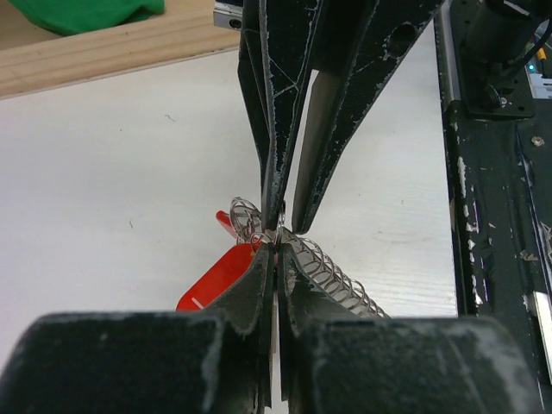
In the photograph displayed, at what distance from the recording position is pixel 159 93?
16.13 inches

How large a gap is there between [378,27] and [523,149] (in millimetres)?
326

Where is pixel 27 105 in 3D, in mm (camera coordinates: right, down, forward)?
(-318, -126, 416)

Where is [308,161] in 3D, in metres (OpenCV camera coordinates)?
(0.011, -0.018, 0.133)

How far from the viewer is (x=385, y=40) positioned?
96mm

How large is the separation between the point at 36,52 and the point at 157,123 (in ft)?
0.527

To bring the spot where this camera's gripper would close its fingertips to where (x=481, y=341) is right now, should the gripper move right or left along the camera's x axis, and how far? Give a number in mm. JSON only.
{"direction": "right", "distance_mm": 22}

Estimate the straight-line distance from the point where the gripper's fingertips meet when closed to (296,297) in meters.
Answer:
0.064

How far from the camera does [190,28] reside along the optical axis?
1.306 feet

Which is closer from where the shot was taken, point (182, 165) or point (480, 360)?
point (480, 360)

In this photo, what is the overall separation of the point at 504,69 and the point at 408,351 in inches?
17.57

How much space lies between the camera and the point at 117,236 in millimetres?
326

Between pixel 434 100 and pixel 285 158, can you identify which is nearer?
pixel 285 158

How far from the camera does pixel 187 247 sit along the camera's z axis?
31.6cm

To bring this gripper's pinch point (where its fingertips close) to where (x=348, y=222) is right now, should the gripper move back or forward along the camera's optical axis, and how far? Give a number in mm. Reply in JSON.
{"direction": "forward", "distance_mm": 168}

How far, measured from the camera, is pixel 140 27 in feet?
1.269

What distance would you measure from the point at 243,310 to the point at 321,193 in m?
0.062

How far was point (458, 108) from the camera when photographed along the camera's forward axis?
0.368 meters

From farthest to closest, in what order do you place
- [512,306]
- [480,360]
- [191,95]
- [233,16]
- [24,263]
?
1. [191,95]
2. [24,263]
3. [512,306]
4. [233,16]
5. [480,360]

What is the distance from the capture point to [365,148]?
1.162 ft

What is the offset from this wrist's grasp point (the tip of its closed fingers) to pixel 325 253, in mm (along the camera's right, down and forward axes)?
(42, 23, 156)

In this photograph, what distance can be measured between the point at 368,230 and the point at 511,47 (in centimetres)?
25.5

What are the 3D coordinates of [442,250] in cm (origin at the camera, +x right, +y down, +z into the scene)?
(14.4, 4.0, 30.0)

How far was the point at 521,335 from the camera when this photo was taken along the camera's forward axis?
0.263 meters

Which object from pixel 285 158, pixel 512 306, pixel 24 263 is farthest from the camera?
pixel 24 263
